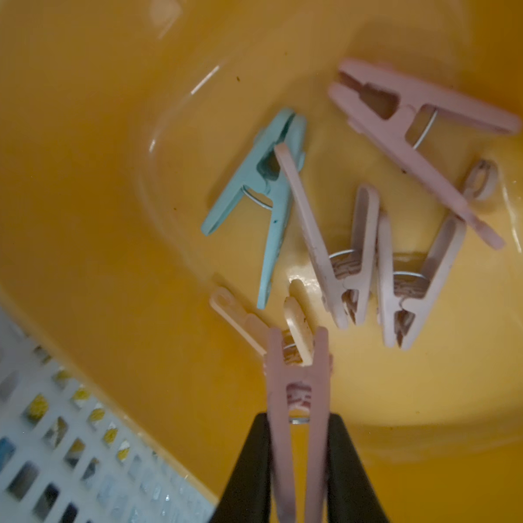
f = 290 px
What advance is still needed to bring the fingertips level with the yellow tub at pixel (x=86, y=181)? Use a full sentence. The approach depth from the fingertips to the yellow tub at pixel (x=86, y=181) is about 40 mm.
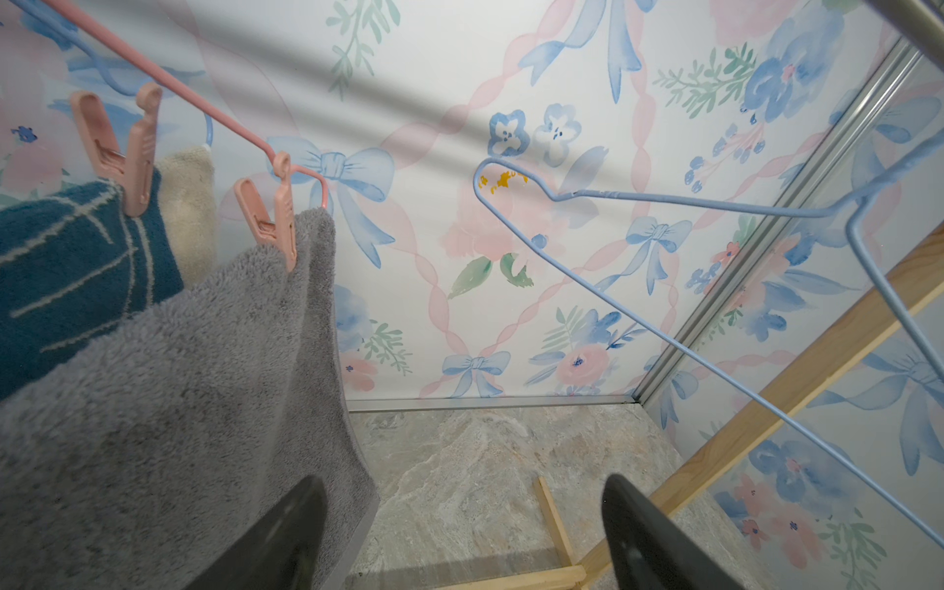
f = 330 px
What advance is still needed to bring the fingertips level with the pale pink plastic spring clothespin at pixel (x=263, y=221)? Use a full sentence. The approach depth from the fingertips to the pale pink plastic spring clothespin at pixel (x=263, y=221) is about 140 mm.
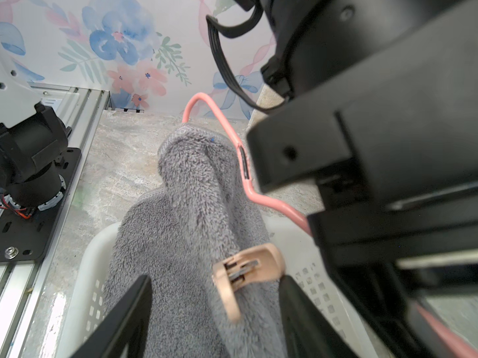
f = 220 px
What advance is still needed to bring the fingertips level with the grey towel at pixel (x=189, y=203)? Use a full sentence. The approach depth from the fingertips to the grey towel at pixel (x=189, y=203) is about 43 mm.
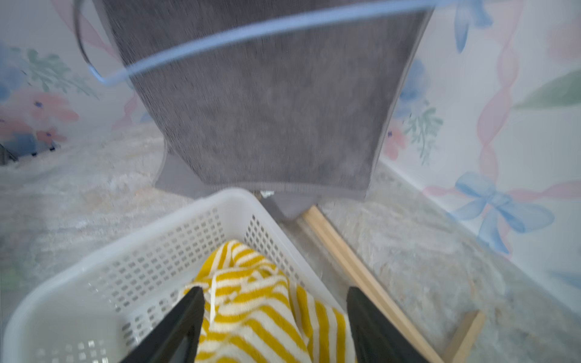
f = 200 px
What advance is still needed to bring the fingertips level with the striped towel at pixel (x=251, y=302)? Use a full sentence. The approach depth from the fingertips to the striped towel at pixel (x=251, y=302) is about 71 mm.
